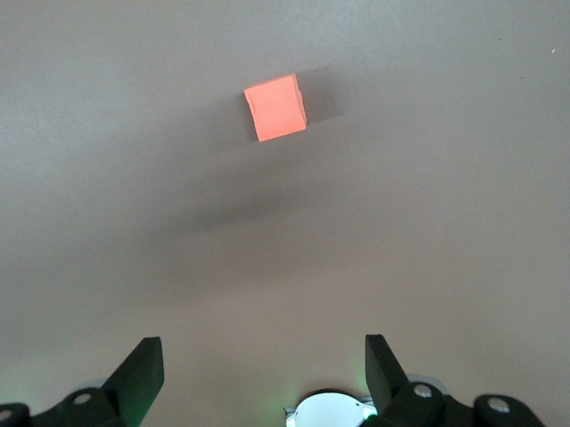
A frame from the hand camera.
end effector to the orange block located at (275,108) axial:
0.262m.
